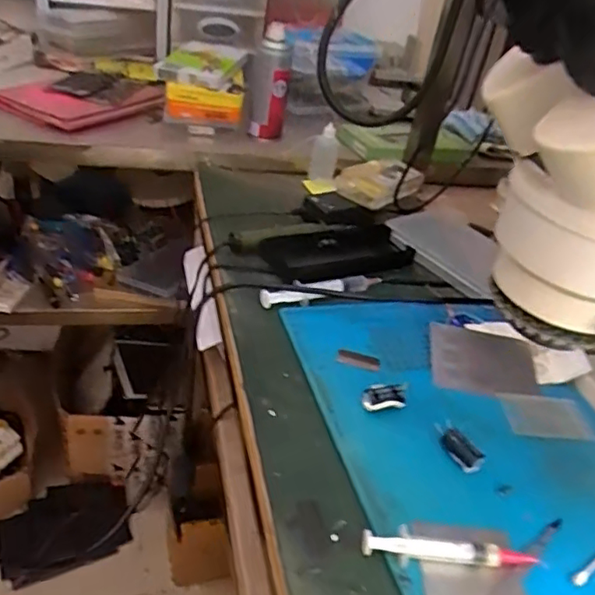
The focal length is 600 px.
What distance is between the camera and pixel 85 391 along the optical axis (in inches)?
45.59

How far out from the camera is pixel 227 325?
56.6cm

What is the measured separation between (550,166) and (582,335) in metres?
0.117

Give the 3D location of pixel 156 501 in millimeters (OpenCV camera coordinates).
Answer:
(-267, 389, 1131)

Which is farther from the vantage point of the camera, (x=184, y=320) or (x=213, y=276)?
(x=184, y=320)

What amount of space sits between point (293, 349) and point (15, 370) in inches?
44.70

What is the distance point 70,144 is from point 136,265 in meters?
0.239

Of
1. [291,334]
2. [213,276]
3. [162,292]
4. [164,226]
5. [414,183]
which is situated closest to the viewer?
[291,334]

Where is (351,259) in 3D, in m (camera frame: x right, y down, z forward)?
(0.060, -0.042, 0.658)

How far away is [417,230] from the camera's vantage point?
0.753 meters

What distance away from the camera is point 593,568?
40.1cm

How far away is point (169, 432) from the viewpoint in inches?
46.10

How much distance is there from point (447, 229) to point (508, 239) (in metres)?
0.404

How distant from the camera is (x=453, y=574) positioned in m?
0.383

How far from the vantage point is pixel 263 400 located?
488 millimetres

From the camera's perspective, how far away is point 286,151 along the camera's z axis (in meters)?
0.800

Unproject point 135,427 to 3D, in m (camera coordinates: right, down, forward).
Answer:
(-0.316, 0.253, 1.158)

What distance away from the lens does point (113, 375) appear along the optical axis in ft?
3.912

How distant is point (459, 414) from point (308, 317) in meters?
0.168

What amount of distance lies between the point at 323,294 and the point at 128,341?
848mm

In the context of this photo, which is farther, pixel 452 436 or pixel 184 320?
pixel 184 320

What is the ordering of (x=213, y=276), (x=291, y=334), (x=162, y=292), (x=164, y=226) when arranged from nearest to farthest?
(x=291, y=334) < (x=213, y=276) < (x=162, y=292) < (x=164, y=226)

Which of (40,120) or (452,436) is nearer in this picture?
(452,436)
